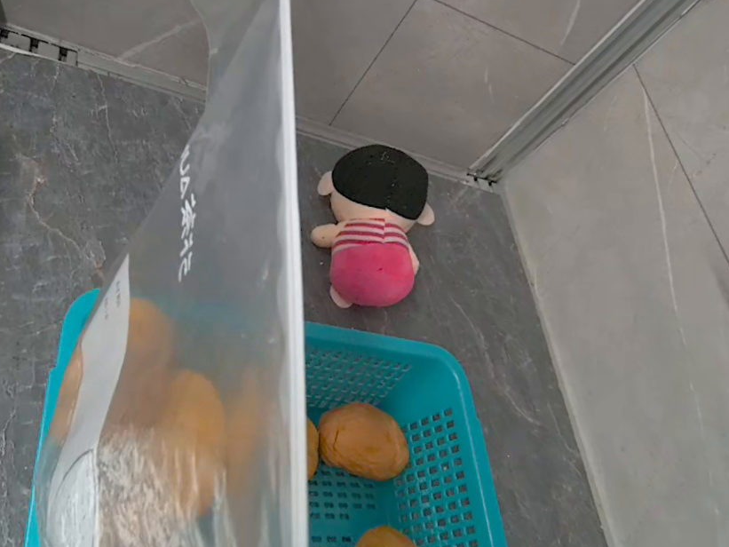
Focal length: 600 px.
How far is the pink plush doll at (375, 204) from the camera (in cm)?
64.9
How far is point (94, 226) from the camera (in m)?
0.559
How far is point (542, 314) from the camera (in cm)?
83.1
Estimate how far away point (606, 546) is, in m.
0.678
